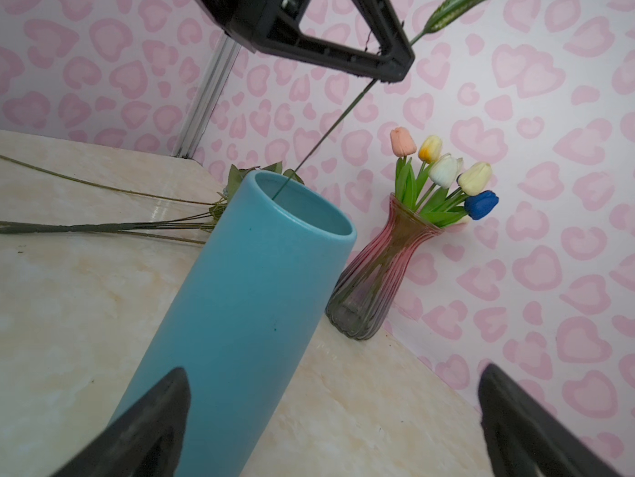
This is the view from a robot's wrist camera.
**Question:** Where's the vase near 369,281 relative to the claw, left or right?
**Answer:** right

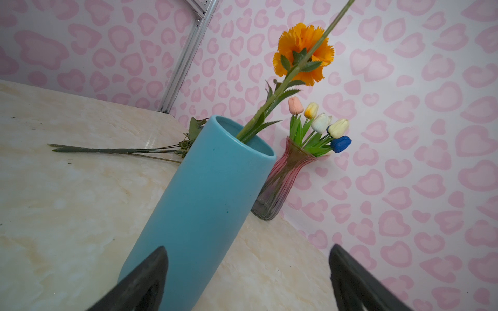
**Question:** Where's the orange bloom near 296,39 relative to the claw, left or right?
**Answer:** right

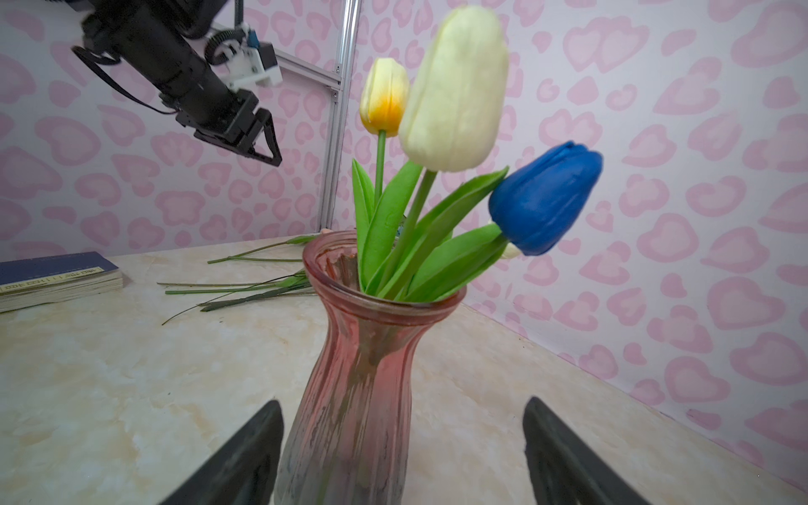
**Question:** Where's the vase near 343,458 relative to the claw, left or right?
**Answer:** left

